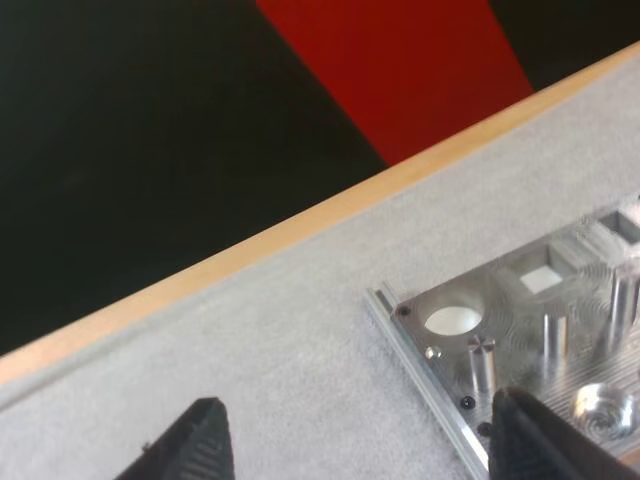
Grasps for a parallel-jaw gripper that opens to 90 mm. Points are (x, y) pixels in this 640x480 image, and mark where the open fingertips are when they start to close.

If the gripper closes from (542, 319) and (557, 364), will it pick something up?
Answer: Yes

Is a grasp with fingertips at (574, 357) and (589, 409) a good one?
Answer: No

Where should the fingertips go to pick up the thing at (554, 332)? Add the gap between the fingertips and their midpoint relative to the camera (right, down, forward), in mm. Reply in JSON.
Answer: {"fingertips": [[521, 331], [591, 351]], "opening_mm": 46, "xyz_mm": [150, 61, 412]}

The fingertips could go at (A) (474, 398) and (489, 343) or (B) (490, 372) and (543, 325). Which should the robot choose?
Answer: A

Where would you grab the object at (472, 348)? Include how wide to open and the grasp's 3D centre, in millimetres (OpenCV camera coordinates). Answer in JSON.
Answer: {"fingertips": [[454, 372], [513, 368]], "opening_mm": 38, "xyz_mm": [100, 79, 406]}

